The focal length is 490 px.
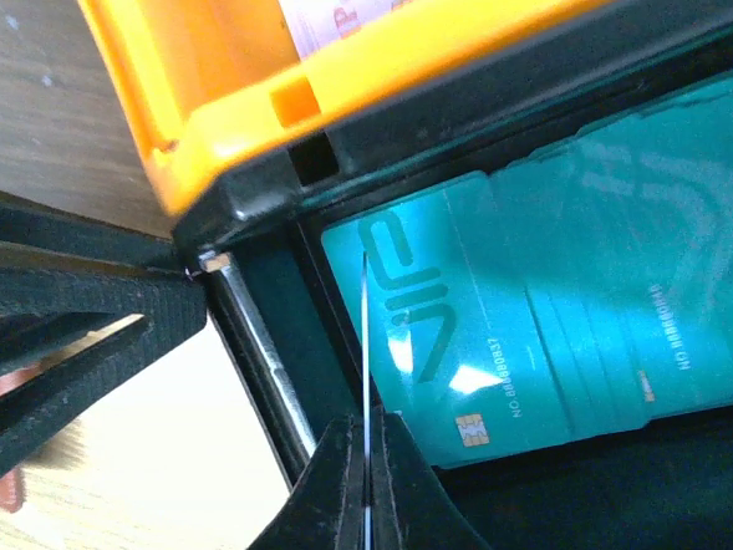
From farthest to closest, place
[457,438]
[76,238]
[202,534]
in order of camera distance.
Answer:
[202,534]
[457,438]
[76,238]

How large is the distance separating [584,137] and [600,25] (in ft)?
0.225

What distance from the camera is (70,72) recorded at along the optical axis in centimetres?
16.3

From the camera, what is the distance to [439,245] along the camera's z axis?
14.3cm

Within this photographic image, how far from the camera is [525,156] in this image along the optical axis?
13.5 centimetres

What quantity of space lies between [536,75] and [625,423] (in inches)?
4.68

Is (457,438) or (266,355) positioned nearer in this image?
(266,355)

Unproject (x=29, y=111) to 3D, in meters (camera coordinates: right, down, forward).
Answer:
(-0.118, -0.057, 0.168)

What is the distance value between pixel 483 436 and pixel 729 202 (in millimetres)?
96

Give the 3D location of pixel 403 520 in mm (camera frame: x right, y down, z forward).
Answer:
(4, 29, 58)

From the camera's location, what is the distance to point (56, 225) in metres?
0.128

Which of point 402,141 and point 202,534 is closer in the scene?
point 402,141

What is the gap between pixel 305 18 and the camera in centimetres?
13.9

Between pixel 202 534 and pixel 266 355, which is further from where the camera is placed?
pixel 202 534

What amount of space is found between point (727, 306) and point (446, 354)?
0.080 metres

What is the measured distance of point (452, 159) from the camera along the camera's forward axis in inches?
5.53

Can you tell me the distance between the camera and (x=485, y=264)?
14.2cm

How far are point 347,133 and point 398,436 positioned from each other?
0.049 m

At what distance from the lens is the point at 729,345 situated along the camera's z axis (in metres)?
0.137

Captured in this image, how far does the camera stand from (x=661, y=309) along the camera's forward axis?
0.453 feet

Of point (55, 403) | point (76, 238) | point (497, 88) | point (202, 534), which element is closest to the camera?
point (497, 88)

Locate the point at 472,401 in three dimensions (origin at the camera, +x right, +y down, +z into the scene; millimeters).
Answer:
(33, 39, 152)

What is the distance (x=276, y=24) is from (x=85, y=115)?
0.075m
